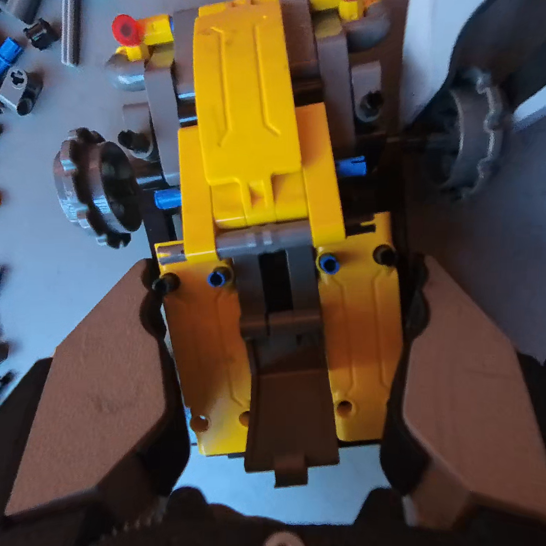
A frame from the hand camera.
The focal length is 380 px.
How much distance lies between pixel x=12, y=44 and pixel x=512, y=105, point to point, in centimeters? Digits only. 17.0
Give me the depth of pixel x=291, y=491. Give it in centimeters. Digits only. 17.0
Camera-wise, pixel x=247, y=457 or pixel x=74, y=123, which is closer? pixel x=247, y=457
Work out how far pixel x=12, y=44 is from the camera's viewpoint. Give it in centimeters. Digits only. 14.5
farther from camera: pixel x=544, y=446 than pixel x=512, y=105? no
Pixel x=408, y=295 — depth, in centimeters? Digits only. 12.3
